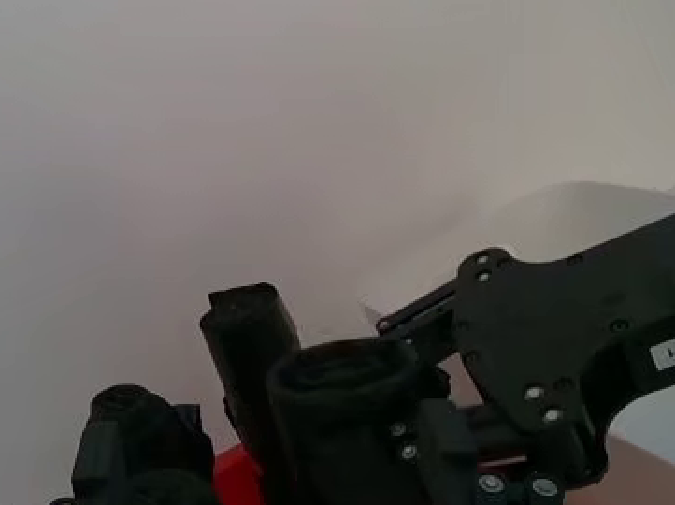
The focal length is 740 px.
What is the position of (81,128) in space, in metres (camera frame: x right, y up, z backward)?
(-0.156, 0.076, -0.431)

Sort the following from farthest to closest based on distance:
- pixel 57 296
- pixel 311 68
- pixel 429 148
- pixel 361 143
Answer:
pixel 429 148
pixel 361 143
pixel 311 68
pixel 57 296

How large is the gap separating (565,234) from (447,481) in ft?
1.33

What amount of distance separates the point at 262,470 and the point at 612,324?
0.753ft

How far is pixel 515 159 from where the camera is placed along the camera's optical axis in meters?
0.65

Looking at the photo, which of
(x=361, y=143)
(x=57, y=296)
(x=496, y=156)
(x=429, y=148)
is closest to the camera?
(x=57, y=296)

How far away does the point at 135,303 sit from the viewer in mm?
474

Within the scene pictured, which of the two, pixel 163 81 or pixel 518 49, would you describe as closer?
pixel 163 81

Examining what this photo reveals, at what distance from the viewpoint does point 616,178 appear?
73.1 cm

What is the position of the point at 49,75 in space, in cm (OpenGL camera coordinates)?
(-17.0, 10.4, -41.3)

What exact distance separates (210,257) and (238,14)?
16.4 cm

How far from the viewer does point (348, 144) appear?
0.55 metres

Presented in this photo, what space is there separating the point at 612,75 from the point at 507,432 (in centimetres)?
56.9

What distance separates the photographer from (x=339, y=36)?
1.716 feet

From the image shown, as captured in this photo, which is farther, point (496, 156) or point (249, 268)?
point (496, 156)

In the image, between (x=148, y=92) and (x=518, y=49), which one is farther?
(x=518, y=49)

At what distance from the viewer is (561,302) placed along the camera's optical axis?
24.1 cm

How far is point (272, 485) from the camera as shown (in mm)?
401

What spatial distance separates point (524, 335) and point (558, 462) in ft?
0.13

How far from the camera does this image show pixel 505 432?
211 mm

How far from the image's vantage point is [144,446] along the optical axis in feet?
1.05

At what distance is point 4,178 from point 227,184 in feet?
0.48

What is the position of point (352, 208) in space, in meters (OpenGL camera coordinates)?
(0.010, 0.034, -0.560)
